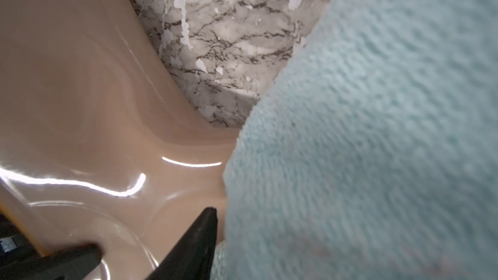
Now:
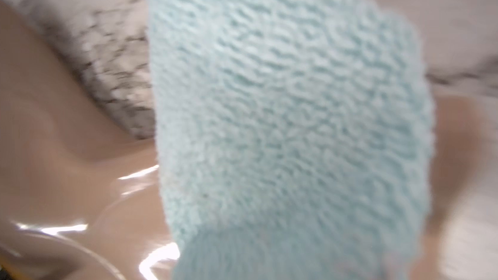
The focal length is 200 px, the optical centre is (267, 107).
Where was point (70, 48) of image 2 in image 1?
[155, 1]
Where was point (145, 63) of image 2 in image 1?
[255, 33]
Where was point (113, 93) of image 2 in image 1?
[197, 62]
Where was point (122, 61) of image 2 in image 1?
[223, 28]
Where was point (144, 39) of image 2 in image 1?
[264, 4]
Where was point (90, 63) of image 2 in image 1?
[177, 23]
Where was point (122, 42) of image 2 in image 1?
[229, 5]
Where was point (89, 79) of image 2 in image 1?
[171, 41]
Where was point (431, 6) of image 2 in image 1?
out of view
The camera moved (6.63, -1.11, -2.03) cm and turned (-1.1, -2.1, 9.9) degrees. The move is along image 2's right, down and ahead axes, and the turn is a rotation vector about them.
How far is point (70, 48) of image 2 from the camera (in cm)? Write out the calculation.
Same point in image 1: (155, 1)
Lens distortion: small, but non-square pixels can throw off triangulation
Depth ≈ 14.2 cm
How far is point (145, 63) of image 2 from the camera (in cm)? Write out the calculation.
Same point in image 1: (255, 33)
Lens distortion: small, but non-square pixels can throw off triangulation
Depth ≈ 12.2 cm
